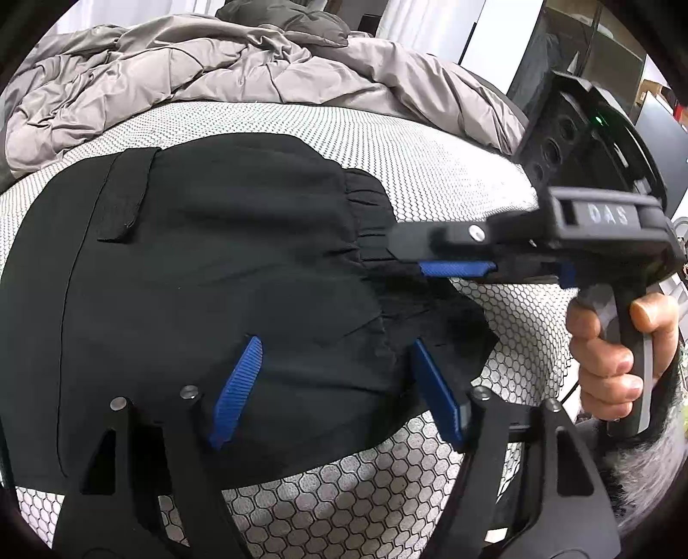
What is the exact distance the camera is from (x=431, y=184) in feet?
1.14

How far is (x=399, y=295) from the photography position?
0.16 m

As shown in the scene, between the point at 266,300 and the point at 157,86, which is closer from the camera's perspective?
the point at 266,300

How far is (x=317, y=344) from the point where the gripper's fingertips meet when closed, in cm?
1.4

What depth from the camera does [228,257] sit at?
154mm

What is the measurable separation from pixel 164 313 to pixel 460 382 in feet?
0.49

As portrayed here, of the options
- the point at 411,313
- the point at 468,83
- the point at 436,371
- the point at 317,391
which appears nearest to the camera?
the point at 436,371

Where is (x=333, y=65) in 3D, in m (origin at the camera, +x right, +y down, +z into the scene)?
(-0.011, -0.489, 0.485)

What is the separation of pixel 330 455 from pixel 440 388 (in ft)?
0.24

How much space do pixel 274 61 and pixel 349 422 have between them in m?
0.66

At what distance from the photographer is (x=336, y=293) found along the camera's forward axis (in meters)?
0.15

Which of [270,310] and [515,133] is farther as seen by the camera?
[515,133]

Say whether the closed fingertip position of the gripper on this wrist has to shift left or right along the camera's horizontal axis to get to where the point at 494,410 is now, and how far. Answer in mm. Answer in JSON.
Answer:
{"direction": "right", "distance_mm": 50}

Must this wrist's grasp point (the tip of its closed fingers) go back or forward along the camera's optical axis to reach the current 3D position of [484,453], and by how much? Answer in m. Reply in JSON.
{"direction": "back", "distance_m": 0.082}

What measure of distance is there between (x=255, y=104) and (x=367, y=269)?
18.45 inches

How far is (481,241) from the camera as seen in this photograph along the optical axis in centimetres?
11.6

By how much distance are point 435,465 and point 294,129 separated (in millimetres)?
441

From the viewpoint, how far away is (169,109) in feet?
1.20

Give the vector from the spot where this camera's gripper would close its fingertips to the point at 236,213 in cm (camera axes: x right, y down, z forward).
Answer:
(-6.5, -7.3, 2.9)

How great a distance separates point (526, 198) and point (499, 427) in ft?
1.87

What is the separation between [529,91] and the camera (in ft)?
3.75

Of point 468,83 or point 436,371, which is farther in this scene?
point 468,83

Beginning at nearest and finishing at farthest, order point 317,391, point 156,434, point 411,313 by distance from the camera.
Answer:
point 156,434 < point 317,391 < point 411,313

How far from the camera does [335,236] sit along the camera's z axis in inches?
6.80

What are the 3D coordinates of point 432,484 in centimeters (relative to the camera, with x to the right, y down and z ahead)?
(5.7, 12.9, 11.5)

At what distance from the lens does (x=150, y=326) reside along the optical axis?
0.385 feet

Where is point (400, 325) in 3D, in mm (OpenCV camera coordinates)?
(37, 31, 153)
